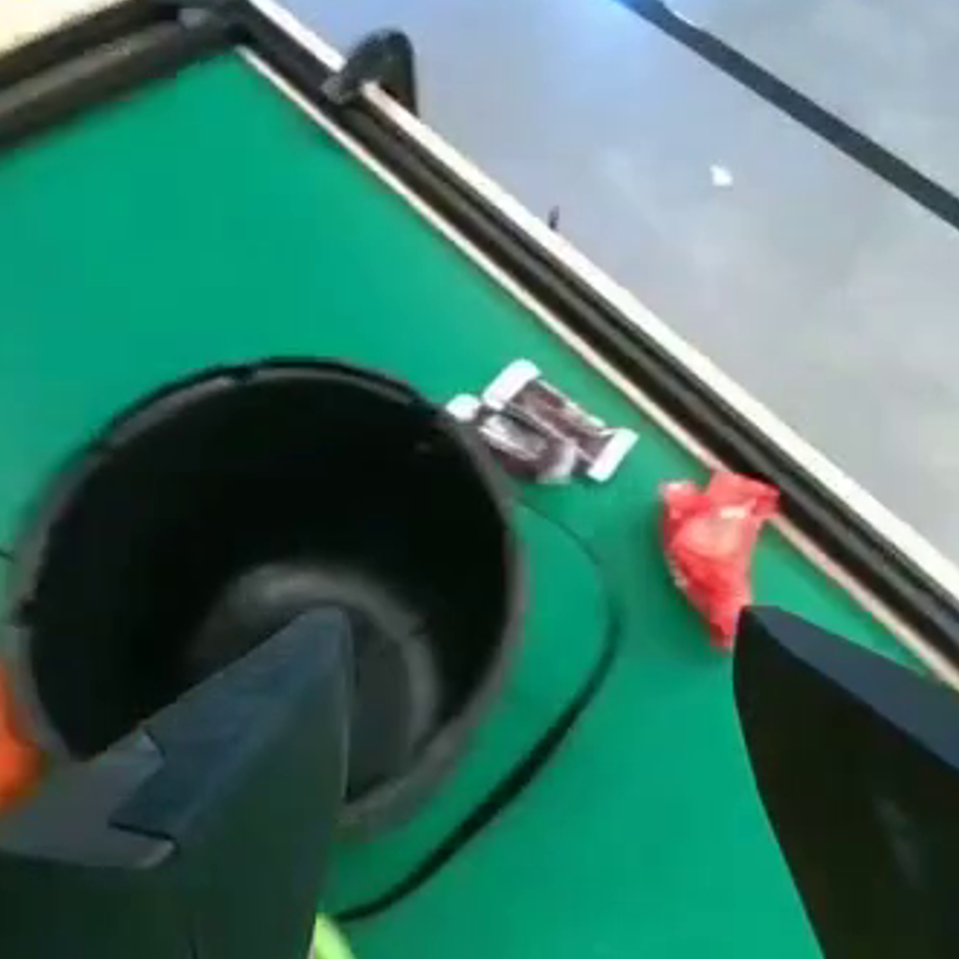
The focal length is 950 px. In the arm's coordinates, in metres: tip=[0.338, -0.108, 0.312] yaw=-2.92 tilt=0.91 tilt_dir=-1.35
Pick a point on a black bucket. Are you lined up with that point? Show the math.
Black bucket: at (265, 589)
Spot straight below the gripper: (500, 943)
Error right in the picture ≈ -0.107 m
Error up in the picture ≈ 0.147 m
Picture right, in the arm's axes = (cos(yaw), sin(yaw)) = (cos(-2.92), sin(-2.92)) = (-0.976, -0.220)
Picture up, in the arm's axes = (-sin(yaw), cos(yaw)) = (0.220, -0.976)
Move = error right * picture right + error up * picture up = -0.107 * (-0.976, -0.220) + 0.147 * (0.220, -0.976) = (0.137, -0.120) m
Target = tip + move = (0.338, -0.108) + (0.137, -0.120) = (0.475, -0.228) m
Distance to move = sqrt(0.137^2 + (-0.120)^2) = 0.182 m
Lined up (within 0.02 m)? 0.182 >= 0.02, so no
